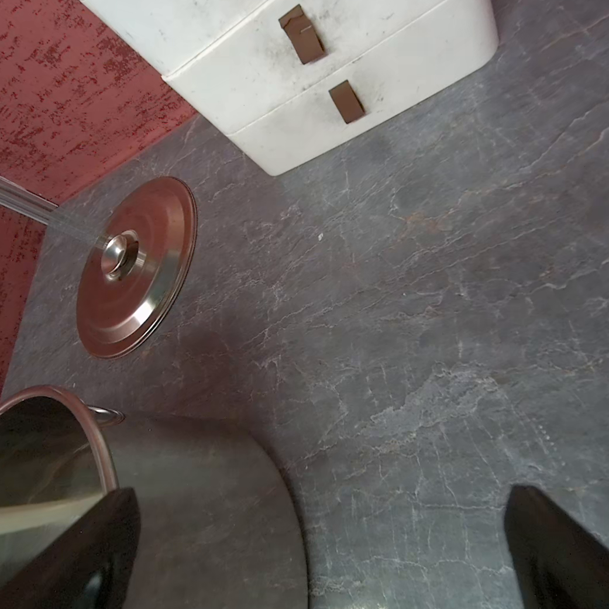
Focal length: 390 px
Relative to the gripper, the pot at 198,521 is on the left.
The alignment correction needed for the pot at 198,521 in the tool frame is 7.1 cm left and 13.2 cm down.
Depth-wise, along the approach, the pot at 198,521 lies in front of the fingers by 8.7 cm.
